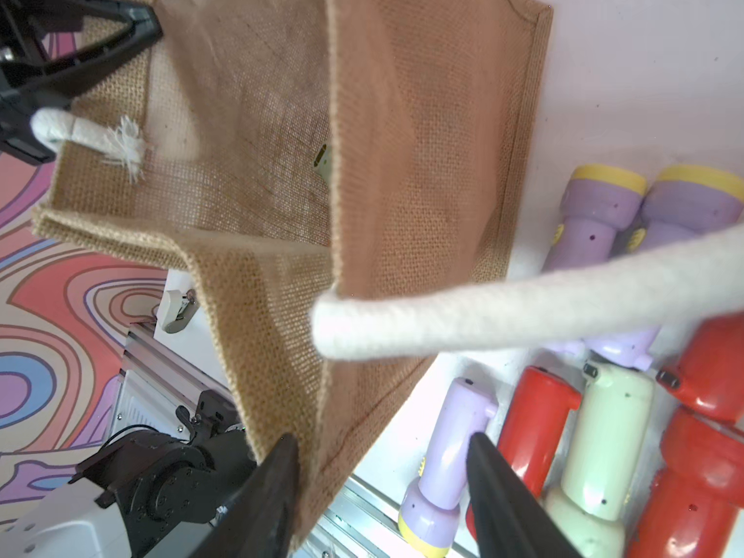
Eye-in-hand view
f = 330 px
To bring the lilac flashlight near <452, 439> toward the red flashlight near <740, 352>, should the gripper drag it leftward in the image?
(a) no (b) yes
(a)
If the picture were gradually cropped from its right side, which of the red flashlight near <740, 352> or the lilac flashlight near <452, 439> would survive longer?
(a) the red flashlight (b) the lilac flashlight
(b)
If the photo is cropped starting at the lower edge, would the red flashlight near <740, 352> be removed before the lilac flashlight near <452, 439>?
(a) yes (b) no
(b)
